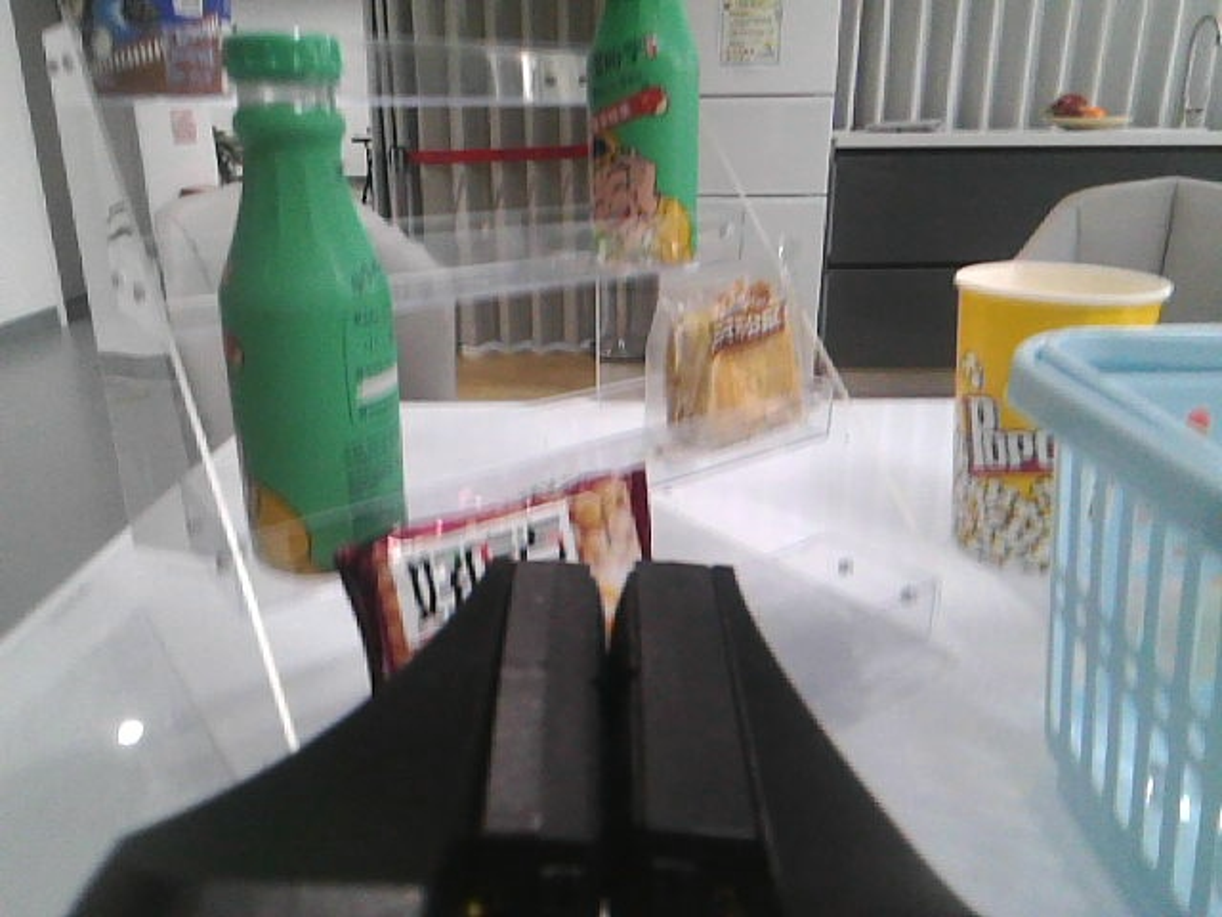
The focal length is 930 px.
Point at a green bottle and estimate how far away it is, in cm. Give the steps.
Position in the image: (308, 344)
Edges: (218, 306), (391, 291)
Span in pixels = sqrt((391 - 218)^2 + (306 - 291)^2) = 174 px
Real span ≈ 6.4 cm
Distance = focal length * real span / span in pixels = 930 * 6.4 / 174 = 34.2 cm
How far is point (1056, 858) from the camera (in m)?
0.374
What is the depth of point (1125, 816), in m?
0.350
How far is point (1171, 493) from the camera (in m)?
0.267
